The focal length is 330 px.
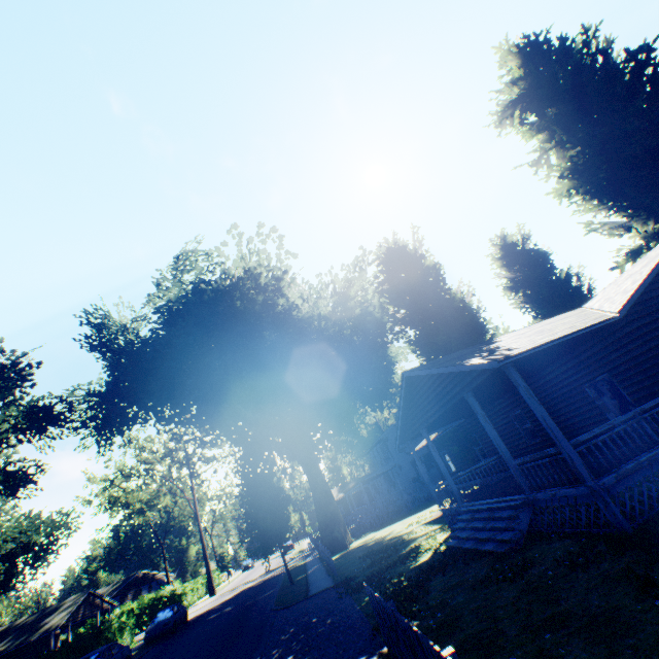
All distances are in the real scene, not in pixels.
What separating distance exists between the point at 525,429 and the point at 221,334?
2129cm

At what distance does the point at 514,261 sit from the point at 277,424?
85.9ft

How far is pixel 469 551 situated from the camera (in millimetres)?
11297

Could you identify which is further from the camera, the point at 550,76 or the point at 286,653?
the point at 550,76

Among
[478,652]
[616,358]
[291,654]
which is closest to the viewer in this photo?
[478,652]

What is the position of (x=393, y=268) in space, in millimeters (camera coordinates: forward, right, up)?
(27812, 5432, 5171)

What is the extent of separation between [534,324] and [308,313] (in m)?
16.9

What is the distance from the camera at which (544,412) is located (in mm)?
8664

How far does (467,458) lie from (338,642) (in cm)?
1623

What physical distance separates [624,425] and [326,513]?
26417mm

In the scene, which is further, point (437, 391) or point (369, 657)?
point (437, 391)

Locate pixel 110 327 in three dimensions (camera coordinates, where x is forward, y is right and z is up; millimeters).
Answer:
(31766, -21094, 149)

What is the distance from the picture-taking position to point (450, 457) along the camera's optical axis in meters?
24.3

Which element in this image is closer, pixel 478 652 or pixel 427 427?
pixel 478 652

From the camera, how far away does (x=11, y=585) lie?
129 ft

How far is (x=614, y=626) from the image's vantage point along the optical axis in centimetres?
475

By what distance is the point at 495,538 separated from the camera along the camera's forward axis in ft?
32.9

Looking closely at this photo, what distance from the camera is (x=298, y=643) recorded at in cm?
979

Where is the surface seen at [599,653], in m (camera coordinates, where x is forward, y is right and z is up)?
(4.39, 3.60, -4.32)

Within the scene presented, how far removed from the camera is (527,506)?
1009cm

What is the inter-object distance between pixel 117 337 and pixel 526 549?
34934 mm

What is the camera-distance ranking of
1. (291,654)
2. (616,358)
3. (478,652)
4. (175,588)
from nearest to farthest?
(478,652) < (291,654) < (616,358) < (175,588)

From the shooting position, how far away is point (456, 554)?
11.7m
